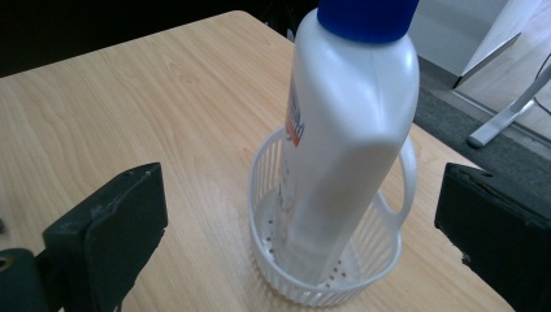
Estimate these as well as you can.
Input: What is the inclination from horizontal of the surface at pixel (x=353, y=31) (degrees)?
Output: 85
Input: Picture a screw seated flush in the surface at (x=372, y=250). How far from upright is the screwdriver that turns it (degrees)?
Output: 88
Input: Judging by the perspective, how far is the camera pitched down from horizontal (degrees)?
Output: 51
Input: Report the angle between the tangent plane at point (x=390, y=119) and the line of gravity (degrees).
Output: 58
